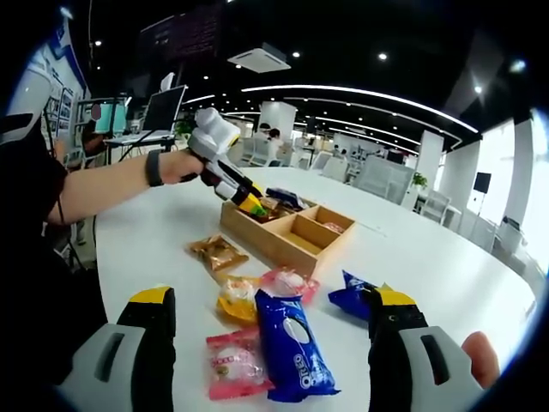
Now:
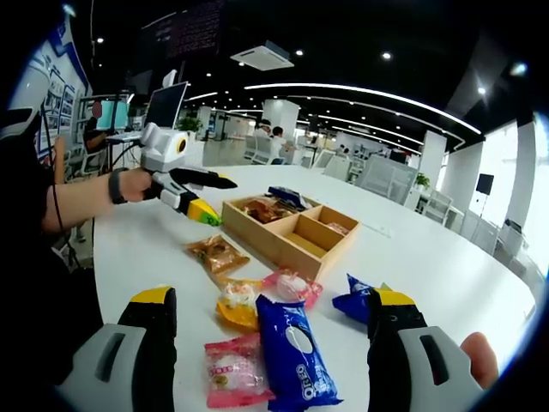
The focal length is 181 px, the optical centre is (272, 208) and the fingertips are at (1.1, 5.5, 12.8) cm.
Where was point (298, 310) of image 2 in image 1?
[295, 303]
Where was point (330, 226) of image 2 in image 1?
[327, 225]
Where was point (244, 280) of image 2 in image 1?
[243, 276]
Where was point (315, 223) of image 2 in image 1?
[311, 223]
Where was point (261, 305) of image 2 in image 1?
[260, 300]
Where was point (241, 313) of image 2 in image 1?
[241, 308]
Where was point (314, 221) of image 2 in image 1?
[311, 221]
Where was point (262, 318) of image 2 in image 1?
[261, 312]
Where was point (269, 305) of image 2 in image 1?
[268, 300]
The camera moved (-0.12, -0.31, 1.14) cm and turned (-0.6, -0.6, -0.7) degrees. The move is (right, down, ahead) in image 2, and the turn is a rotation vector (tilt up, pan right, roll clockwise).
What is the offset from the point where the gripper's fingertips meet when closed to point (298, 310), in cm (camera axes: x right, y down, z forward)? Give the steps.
Same point in image 1: (295, 303)
Lens distortion: too large to triangulate
Depth ≈ 15.1 cm
Right of the camera ≈ 2.5 cm
Down from the camera ≈ 9.6 cm
Offset = (right, down, depth) - fingertips = (2.5, 9.6, 15.1) - (1.1, 5.5, 12.8) = (1.4, 4.1, 2.3) cm
Between the fingers? no
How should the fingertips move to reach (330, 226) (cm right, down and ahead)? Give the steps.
Same point in image 1: (327, 225)
Lens distortion: small
Without the rotation = (327, 225) rotated by (0.6, 0.6, 0.7) degrees = (329, 224)
Parallax in y = 224 - 226 = -2 px, too small to triangulate
Depth ≈ 34.1 cm
Right of the camera ≈ 11.3 cm
Down from the camera ≈ 3.4 cm
Offset = (right, down, depth) - fingertips = (11.3, 3.4, 34.1) - (1.1, 5.5, 12.8) = (10.2, -2.1, 21.3) cm
Between the fingers? no
